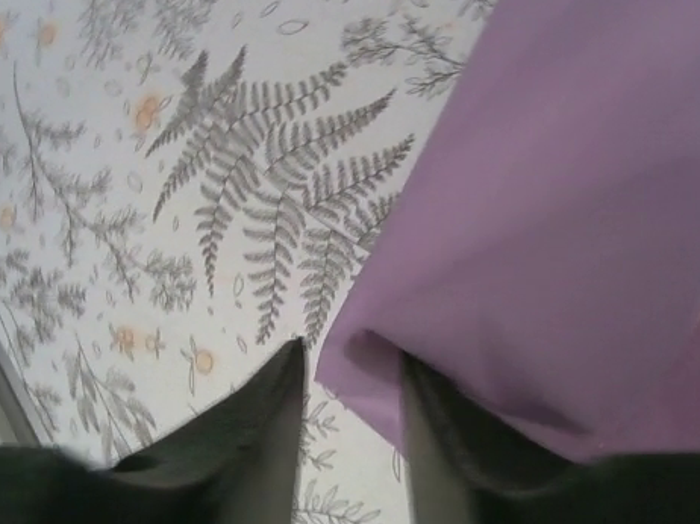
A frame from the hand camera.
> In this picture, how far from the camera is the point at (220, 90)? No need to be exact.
Its depth is about 9 inches.
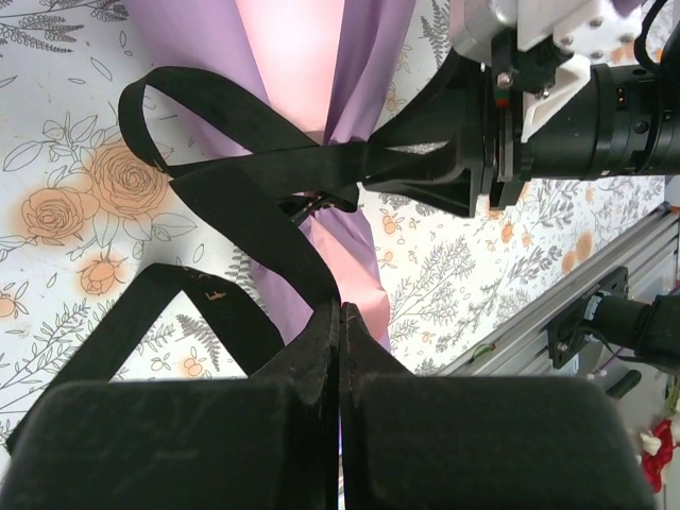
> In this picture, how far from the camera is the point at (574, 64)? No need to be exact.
Its depth is about 6 inches.
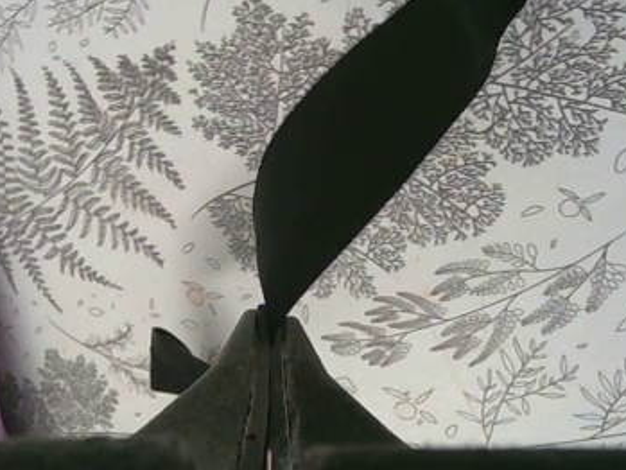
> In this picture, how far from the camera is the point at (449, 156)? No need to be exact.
Its depth is about 9 inches.
